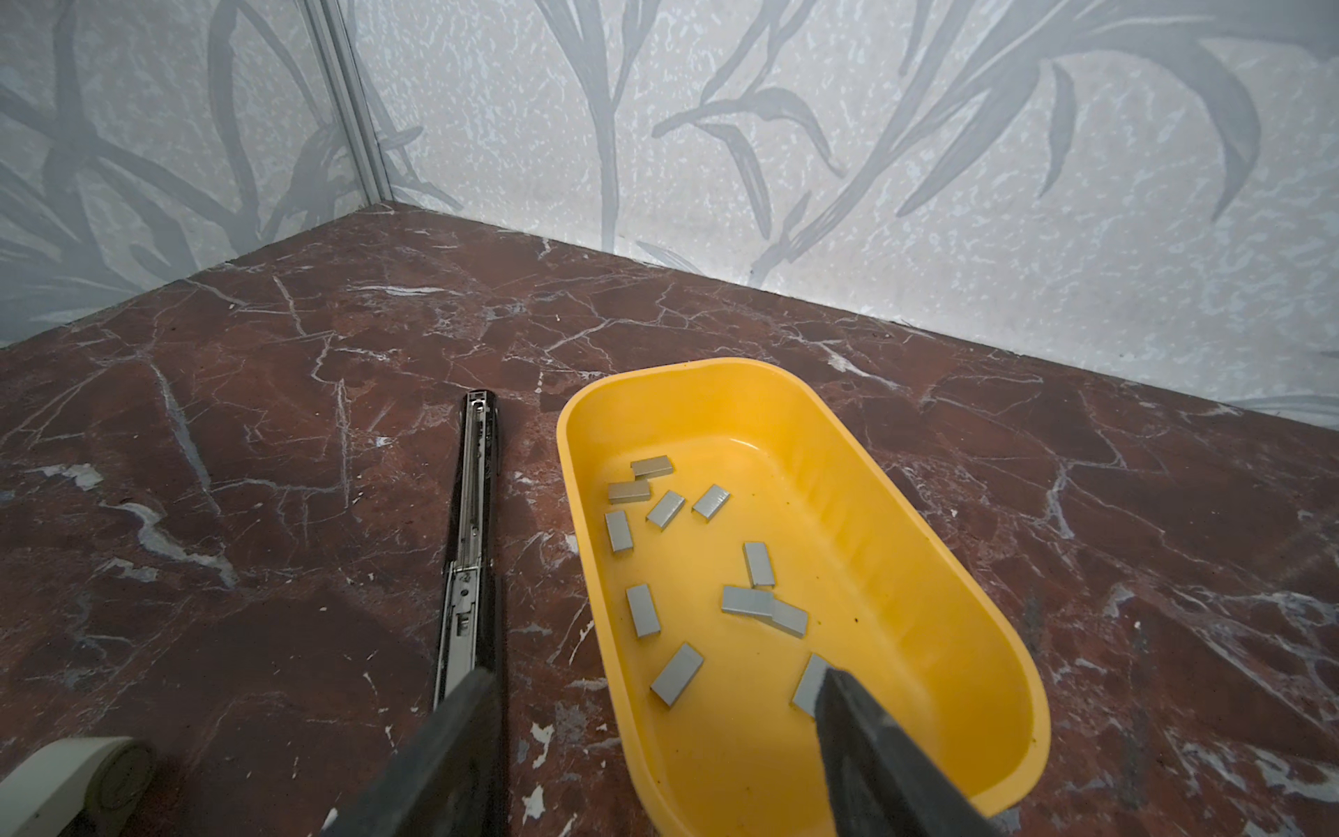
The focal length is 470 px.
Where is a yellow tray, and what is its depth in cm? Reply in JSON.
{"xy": [724, 363], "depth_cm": 32.3}
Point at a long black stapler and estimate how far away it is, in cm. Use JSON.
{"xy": [471, 522], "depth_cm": 27.0}
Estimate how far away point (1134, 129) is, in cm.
38.7
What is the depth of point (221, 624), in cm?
24.9
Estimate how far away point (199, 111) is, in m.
0.534
